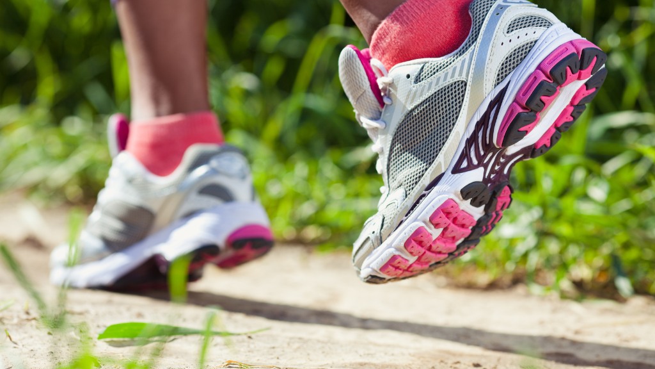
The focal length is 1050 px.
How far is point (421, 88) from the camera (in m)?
0.81
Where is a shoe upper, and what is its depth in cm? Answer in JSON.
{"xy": [161, 196], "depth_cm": 99.0}
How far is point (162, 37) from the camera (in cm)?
99.7
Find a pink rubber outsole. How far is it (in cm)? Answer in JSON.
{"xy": [548, 100], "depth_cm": 76.5}
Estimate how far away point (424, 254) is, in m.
0.82
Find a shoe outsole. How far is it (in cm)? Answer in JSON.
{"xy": [494, 185], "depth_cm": 80.8}
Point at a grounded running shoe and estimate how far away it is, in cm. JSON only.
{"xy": [166, 220], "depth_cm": 100.0}
